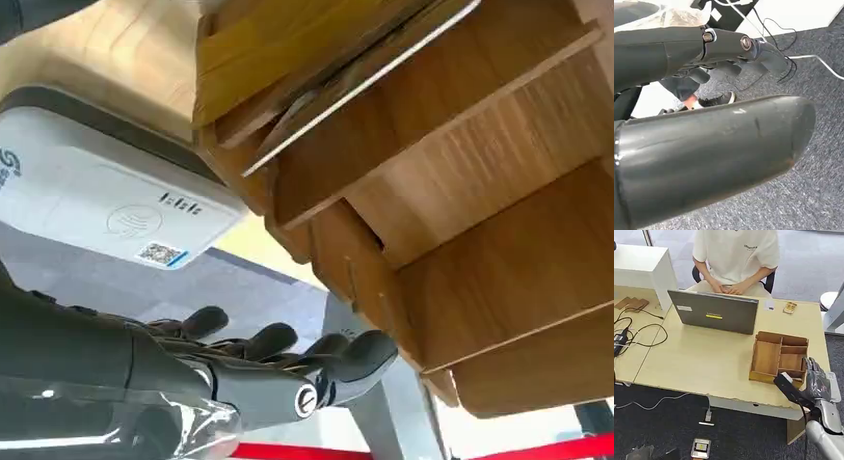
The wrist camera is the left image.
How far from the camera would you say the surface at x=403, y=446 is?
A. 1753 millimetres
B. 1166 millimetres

B

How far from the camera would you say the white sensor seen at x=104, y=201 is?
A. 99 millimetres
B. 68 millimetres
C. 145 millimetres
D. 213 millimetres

D

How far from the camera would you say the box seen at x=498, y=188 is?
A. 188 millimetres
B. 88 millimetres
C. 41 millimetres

A

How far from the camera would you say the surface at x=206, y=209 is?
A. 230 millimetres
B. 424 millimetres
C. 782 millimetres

A

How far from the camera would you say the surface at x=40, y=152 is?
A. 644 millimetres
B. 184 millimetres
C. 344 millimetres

B

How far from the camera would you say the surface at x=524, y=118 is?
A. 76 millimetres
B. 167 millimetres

B

